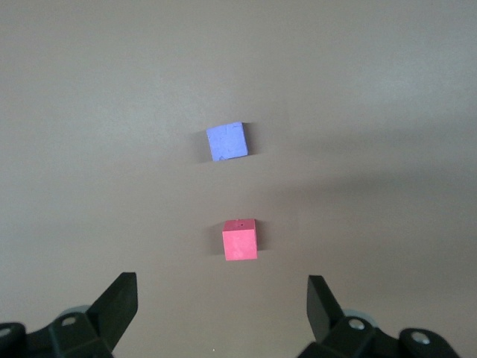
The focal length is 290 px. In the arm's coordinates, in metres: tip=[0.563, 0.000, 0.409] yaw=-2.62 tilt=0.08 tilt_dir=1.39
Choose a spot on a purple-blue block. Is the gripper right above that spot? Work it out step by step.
Purple-blue block: at (227, 143)
Spot straight below the gripper: (246, 182)
Offset right in the picture ≈ -0.029 m
Offset up in the picture ≈ 0.079 m
Picture right, in the arm's axes = (cos(yaw), sin(yaw)) = (cos(-2.62), sin(-2.62)) = (-0.867, -0.498)
Picture up, in the arm's axes = (-sin(yaw), cos(yaw)) = (0.498, -0.867)
Move = offset right · picture right + offset up · picture up = -0.029 · (-0.867, -0.498) + 0.079 · (0.498, -0.867) = (0.064, -0.054) m
New position = tip + move = (0.563, 0.000) + (0.064, -0.054) = (0.627, -0.054) m
Distance to move = √(0.064² + (-0.054)²) = 0.084 m
Lined up (within 0.02 m)? 0.084 ≥ 0.02, so no
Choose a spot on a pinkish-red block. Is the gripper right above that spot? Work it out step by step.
Pinkish-red block: at (239, 233)
Spot straight below the gripper: (246, 182)
Offset right in the picture ≈ -0.013 m
Offset up in the picture ≈ -0.086 m
Picture right, in the arm's axes = (cos(yaw), sin(yaw)) = (cos(-2.62), sin(-2.62)) = (-0.867, -0.498)
Picture up, in the arm's axes = (-sin(yaw), cos(yaw)) = (0.498, -0.867)
Move = offset right · picture right + offset up · picture up = -0.013 · (-0.867, -0.498) + (-0.086) · (0.498, -0.867) = (-0.032, 0.081) m
New position = tip + move = (0.563, 0.000) + (-0.032, 0.081) = (0.531, 0.081) m
Distance to move = √((-0.032)² + 0.081²) = 0.087 m
Lined up (within 0.02 m)? 0.087 ≥ 0.02, so no
